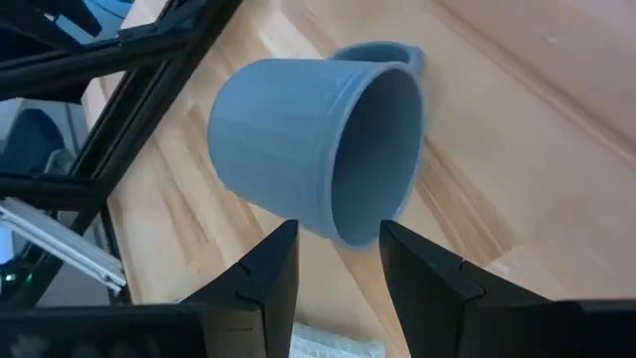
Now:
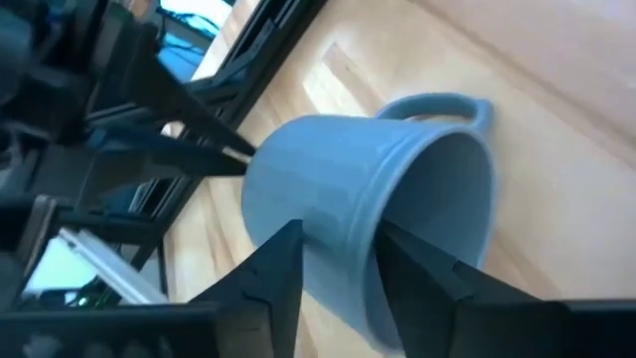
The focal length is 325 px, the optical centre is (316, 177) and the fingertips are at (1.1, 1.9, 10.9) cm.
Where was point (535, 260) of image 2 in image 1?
[467, 173]
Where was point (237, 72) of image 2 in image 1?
[184, 19]
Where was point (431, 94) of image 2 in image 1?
[376, 42]
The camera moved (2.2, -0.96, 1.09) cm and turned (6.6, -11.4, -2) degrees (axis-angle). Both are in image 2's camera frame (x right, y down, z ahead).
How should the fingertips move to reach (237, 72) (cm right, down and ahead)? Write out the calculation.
Same point in image 1: (184, 19)
Lens distortion: small
With the camera's turn undone = (184, 19) rotated by (-6.6, 11.4, 2) degrees = (263, 67)
Disparity in x = 263 - 237 = 26 px
Pixels from centre = 263 - 316 = -53 px
Depth = (focal length * move right - pixels from centre * move ahead) / disparity = (325 * 2.2 - (-53) * 1.09) / 26 = (715 - (-57.77)) / 26 = 772.77 / 26 = 29.7 cm
Right of the camera = (x - centre x) * depth / focal length = (237 - 316) * 29.7 / 325 = -7.2 cm
Down from the camera = (y - centre y) * depth / focal length = (72 - 177) * 29.7 / 325 = -9.6 cm
Offset = (right, down, depth) - fingertips = (-7.2, -9.6, 29.7) - (1.1, 1.9, 10.9) = (-8.3, -11.5, 18.8) cm
Between the fingers? no
